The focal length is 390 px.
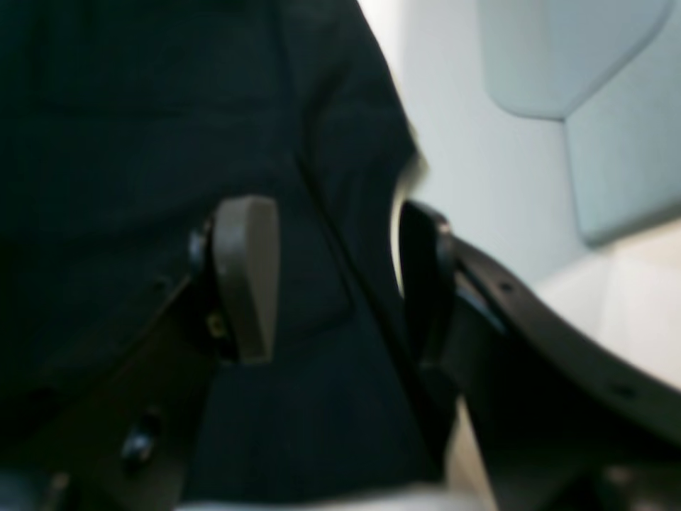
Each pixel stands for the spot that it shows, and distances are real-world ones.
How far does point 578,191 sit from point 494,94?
96 millimetres

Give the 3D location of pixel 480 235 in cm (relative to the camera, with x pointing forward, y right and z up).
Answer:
(26.1, 9.4, 1.4)

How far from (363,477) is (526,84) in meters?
0.301

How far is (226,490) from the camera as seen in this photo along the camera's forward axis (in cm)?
19.6

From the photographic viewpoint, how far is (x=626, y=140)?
232mm

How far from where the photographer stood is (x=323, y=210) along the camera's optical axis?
0.249m

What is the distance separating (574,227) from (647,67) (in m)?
0.103

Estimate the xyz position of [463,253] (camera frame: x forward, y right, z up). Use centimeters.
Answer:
(9.0, 2.8, 0.0)

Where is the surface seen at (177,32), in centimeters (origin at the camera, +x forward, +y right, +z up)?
(27.5, -11.6, 15.9)

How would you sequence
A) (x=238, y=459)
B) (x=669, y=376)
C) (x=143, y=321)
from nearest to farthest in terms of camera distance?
1. (x=143, y=321)
2. (x=238, y=459)
3. (x=669, y=376)

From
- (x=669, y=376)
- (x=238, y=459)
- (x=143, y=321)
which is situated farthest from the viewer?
(x=669, y=376)

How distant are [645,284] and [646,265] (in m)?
0.015

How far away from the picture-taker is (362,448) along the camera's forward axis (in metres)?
0.212

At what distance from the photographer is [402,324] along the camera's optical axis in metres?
0.235

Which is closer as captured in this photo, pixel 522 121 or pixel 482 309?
pixel 482 309

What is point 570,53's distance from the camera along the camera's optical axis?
0.940 ft

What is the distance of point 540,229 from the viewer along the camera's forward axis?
0.885 feet

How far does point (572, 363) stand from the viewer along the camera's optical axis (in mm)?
58

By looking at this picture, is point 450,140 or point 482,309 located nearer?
point 482,309

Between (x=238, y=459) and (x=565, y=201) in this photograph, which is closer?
(x=238, y=459)

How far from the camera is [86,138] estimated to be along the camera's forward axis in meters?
0.241

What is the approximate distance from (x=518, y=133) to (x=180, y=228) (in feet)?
0.815

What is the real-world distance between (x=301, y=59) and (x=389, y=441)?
0.856 ft
